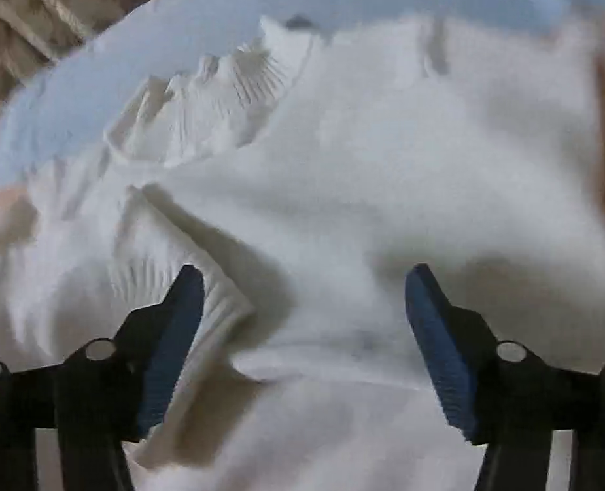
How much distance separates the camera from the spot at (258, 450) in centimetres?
14.1 cm
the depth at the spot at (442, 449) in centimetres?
11.6 cm
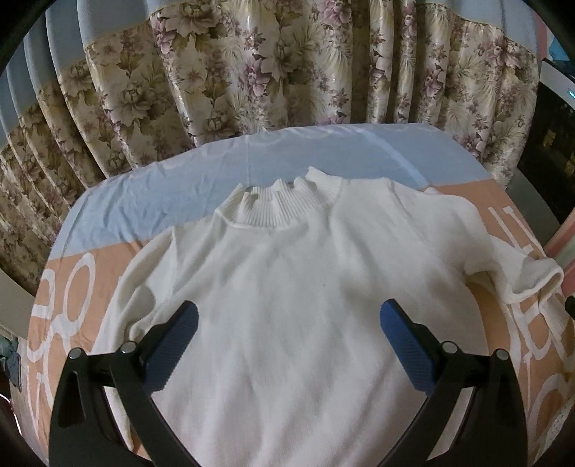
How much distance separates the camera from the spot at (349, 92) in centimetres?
49.8 cm
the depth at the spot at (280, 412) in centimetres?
14.1 cm
